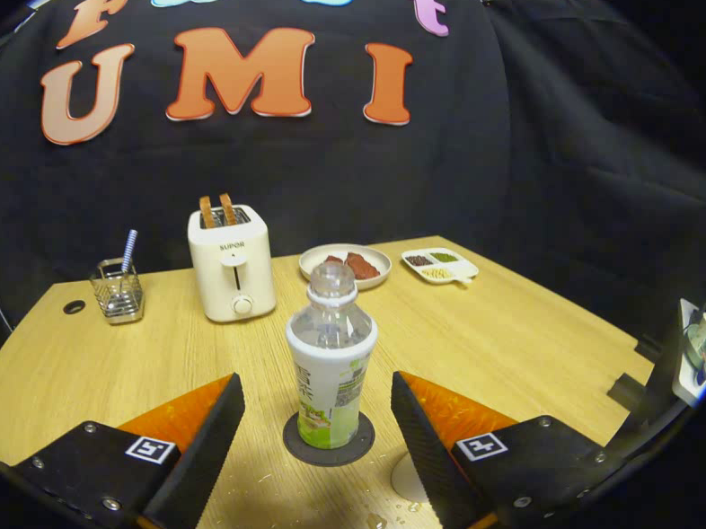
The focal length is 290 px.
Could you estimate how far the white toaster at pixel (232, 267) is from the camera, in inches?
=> About 15.6 inches.
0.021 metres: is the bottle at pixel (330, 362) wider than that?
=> Yes.
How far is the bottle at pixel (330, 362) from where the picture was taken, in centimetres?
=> About 15.7 centimetres.
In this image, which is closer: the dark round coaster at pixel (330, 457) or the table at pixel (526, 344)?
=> The dark round coaster.
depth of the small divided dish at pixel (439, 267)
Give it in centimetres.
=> About 60.9 centimetres.
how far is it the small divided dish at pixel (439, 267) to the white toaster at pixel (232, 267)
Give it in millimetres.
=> About 441 millimetres.
